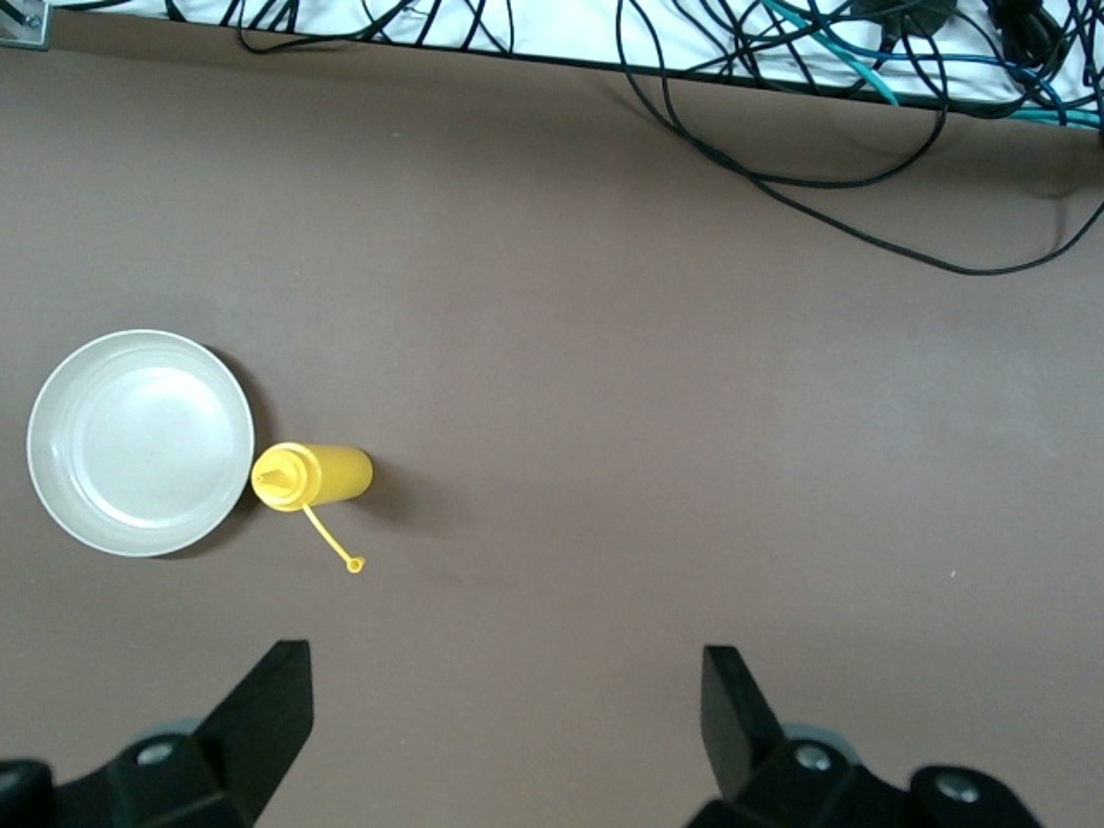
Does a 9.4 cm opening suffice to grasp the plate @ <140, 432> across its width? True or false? false
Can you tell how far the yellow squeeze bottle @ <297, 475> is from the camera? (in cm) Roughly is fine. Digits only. 45
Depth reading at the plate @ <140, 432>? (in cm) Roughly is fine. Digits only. 60
